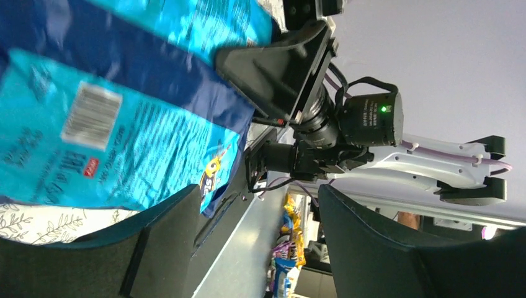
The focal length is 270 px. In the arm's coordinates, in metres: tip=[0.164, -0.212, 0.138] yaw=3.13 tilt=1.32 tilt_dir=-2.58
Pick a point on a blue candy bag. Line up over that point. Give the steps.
Blue candy bag: pixel (203, 25)
Spot straight below the gripper: (154, 170)
Offset right in the picture ≈ 0.042 m
Offset up in the picture ≈ 0.088 m
Picture right, in the arm's axes = (cos(yaw), sin(yaw)) = (cos(3.13), sin(3.13)) = (-1.000, 0.012)
Picture up, in the arm's axes = (-sin(yaw), cos(yaw)) = (-0.012, -1.000)
Move = offset right * picture right + offset up * picture up = 0.042 * (-1.000, 0.012) + 0.088 * (-0.012, -1.000) = (-0.043, -0.087) m
Target = tip + move = (0.164, -0.212) + (-0.043, -0.087) = (0.121, -0.299) m
Length of the move = sqrt((-0.043)^2 + (-0.087)^2) = 0.097 m
Lined up before the move (within 0.02 m)? 0.097 >= 0.02, so no
